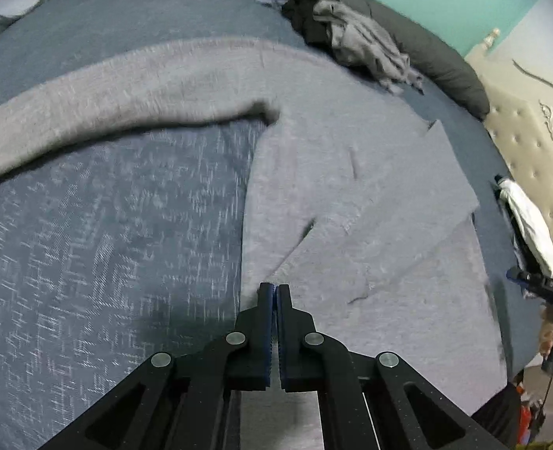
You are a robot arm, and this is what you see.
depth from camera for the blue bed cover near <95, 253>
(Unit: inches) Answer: 5.3 inches
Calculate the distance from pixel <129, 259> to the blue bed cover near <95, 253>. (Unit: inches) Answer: 1.1 inches
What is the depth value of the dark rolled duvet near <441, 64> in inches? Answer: 24.7 inches
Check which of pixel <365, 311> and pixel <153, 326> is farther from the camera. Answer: pixel <365, 311>
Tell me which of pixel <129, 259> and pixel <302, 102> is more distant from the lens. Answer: pixel <302, 102>
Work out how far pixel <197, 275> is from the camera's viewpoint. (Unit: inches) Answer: 6.2 inches
